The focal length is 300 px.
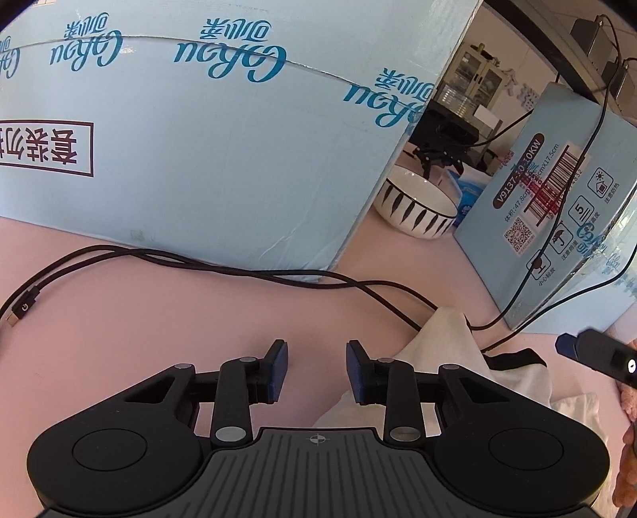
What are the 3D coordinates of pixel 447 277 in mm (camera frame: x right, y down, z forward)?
(138, 2, 301)

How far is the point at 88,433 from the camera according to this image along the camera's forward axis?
4.9 cm

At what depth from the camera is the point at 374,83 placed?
4.67 inches

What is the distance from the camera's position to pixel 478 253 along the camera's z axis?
0.343m

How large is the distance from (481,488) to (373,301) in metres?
0.189

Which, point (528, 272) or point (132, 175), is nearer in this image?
point (132, 175)

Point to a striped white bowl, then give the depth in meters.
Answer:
[418,207], 0.290 meters

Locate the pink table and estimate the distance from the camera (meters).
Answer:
(199,319), 0.161 meters

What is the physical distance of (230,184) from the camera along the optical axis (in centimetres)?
15.4

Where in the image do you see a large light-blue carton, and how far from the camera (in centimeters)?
[199, 140], 13.3 centimeters

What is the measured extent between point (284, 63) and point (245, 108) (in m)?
0.029

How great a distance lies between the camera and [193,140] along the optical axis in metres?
0.132

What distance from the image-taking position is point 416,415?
0.067 metres

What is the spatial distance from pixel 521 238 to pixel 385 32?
27.9 cm

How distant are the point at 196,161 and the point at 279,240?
71 millimetres

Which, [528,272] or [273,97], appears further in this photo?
[528,272]

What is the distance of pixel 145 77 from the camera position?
0.339 feet

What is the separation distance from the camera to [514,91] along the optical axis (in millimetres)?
2927

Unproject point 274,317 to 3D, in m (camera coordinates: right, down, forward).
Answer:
(-0.028, 0.026, 0.183)

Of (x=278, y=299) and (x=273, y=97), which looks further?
(x=278, y=299)

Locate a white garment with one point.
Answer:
(450, 351)
